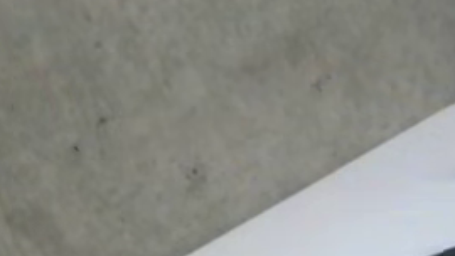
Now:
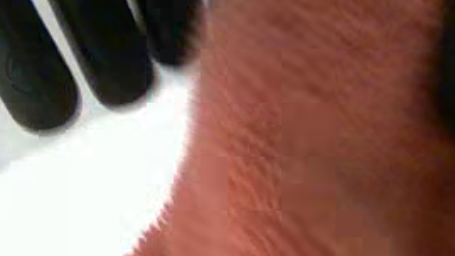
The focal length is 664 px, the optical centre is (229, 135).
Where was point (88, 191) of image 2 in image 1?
[416, 223]
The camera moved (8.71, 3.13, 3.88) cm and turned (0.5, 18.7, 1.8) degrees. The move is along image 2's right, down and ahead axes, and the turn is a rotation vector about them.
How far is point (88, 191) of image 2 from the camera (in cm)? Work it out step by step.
In image 1: (416, 223)
Lens distortion: small
Without the rotation = (416, 223) rotated by (-0.5, -18.7, -1.8) degrees = (197, 223)
Disparity in x = 197 - 88 = 109 px
Pixels from centre = 197 - 229 = -32 px
Depth = (focal length × move right - pixels from centre × move ahead) / disparity = (664 × 8.71 - (-32) × 3.88) / 109 = (5783.44 - (-124.16)) / 109 = 5907.6 / 109 = 54.2 cm
